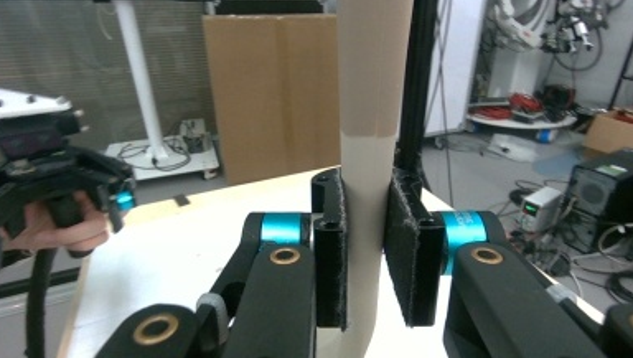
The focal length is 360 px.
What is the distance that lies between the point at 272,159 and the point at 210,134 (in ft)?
1.962

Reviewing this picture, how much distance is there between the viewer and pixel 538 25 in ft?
8.135

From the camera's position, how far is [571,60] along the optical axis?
2894 mm

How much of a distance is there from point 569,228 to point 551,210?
0.339ft

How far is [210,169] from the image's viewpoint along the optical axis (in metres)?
2.143

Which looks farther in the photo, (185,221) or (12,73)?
(12,73)

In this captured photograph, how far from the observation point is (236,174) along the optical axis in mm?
2116

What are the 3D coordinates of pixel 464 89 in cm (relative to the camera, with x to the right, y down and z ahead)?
(103.4, -62.3, 248.6)

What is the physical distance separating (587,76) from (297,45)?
2.463m

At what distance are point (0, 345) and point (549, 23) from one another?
3.501 metres

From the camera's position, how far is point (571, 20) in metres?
2.463

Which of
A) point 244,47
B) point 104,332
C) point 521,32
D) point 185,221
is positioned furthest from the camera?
point 521,32

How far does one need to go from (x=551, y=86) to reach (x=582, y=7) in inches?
24.43

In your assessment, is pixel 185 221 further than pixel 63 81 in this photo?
No

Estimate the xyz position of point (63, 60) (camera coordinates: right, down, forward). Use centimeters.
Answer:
(-154.3, -72.4, 222.7)

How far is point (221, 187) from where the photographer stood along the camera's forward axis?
2067mm

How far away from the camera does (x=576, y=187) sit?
1.465m

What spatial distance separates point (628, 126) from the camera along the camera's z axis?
81.12 inches

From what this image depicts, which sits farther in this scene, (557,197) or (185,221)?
(557,197)

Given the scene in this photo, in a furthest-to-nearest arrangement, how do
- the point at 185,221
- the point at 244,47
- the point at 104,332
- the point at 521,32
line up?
the point at 521,32 > the point at 244,47 > the point at 185,221 > the point at 104,332

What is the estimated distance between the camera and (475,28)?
230.1 cm

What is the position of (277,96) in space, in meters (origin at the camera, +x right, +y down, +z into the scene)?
(-0.211, -0.452, 1.983)

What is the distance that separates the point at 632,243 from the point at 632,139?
989 millimetres
